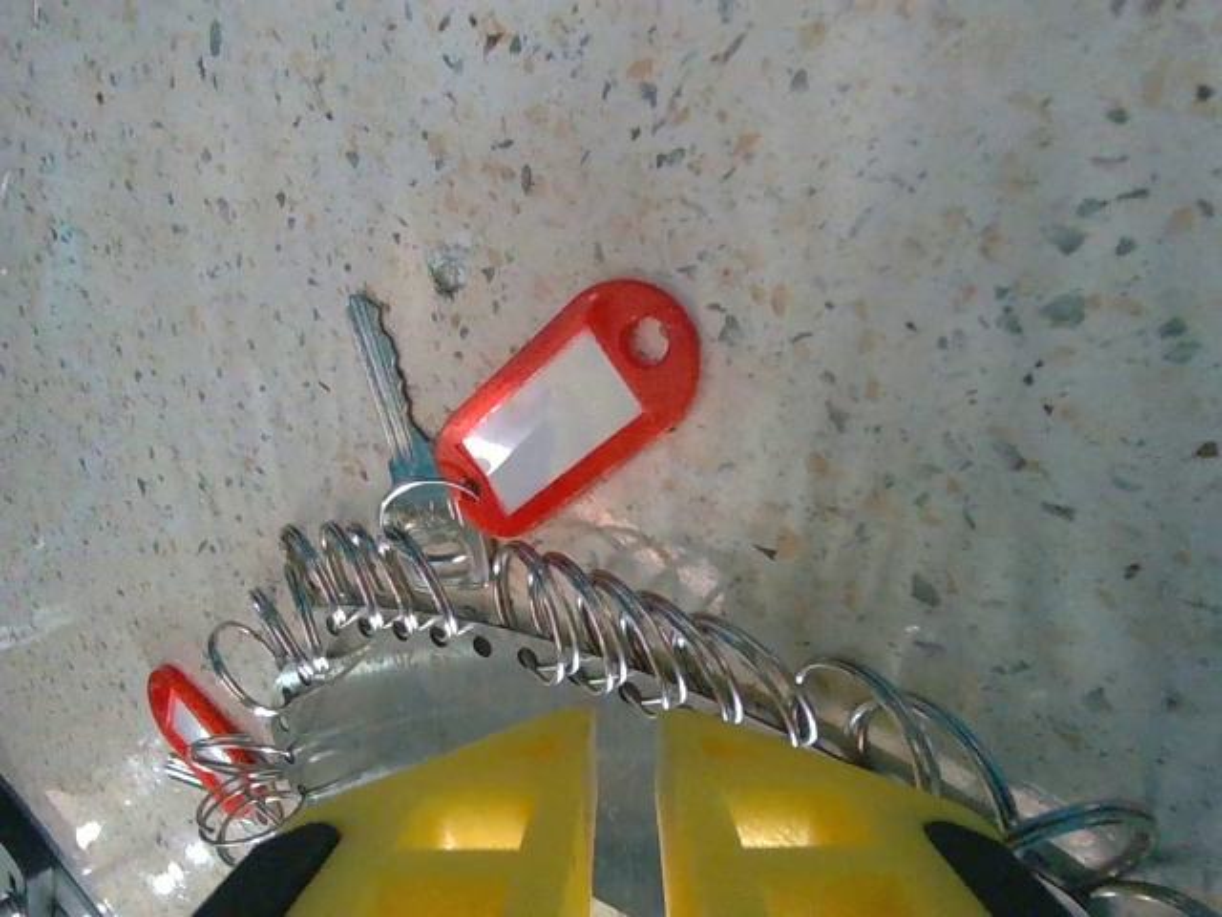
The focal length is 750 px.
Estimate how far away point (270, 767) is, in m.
0.180
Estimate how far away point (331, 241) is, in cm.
12.7
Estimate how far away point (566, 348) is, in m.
0.106
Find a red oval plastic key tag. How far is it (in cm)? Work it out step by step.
Location: (579, 400)
Endpoints: (526, 345), (615, 467)
Size in the image = sqrt((615 - 526)^2 + (467 - 345)^2) = 151 px
Physical size ≈ 2.2 cm
Distance = focal length * physical size / size in the image = 750 * 2.2 / 151 = 10.9 cm
